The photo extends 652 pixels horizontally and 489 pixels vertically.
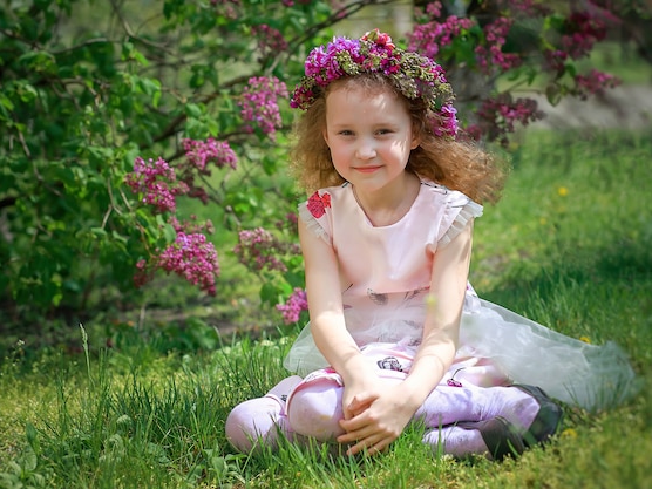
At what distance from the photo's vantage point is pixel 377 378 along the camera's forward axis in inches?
93.8

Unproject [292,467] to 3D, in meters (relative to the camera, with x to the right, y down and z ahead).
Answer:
(-0.08, 0.54, 2.28)

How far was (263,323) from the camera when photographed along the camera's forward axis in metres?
4.39

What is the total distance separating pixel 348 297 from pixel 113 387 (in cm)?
98

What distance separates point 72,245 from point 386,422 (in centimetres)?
199

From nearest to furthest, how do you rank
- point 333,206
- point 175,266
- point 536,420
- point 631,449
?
point 631,449 → point 536,420 → point 333,206 → point 175,266

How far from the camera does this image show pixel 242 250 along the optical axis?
3764 mm

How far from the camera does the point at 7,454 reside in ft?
8.72

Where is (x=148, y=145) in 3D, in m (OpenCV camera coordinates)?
(-0.76, -0.42, 4.03)

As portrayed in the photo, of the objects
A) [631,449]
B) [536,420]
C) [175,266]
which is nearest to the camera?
[631,449]

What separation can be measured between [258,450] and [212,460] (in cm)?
15

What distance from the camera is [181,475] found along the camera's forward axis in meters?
2.37

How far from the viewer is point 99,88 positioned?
397cm

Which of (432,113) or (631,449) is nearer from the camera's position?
(631,449)

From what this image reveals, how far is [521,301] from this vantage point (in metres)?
3.51

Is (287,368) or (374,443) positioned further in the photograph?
(287,368)

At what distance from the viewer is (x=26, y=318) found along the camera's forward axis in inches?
183

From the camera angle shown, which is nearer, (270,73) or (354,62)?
(354,62)

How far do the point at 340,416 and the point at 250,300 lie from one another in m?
2.55

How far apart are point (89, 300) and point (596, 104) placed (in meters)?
3.06

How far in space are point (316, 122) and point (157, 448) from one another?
107cm

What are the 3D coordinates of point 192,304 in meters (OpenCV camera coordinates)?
(-0.70, 0.31, 4.93)

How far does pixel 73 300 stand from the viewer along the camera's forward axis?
4795 millimetres
